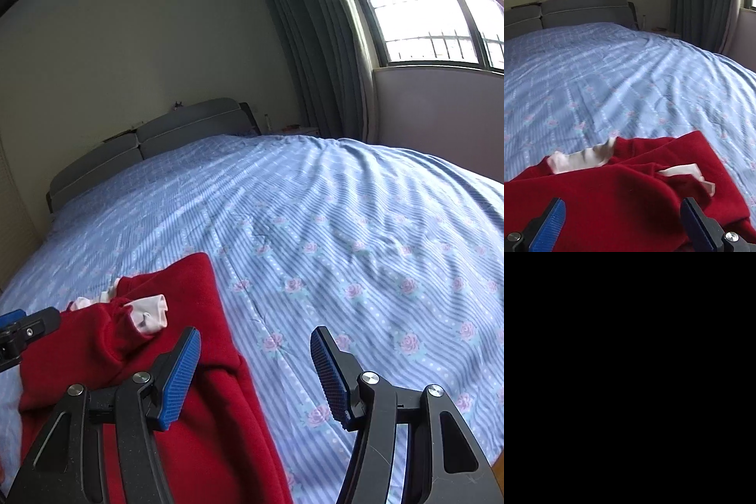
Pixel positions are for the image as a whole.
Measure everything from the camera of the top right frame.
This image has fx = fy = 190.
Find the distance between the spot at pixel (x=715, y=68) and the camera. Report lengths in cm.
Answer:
66.2 centimeters
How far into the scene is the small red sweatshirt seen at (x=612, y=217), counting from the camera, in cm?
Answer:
17.0 centimeters
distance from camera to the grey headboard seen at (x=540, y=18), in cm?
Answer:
138.6 centimeters
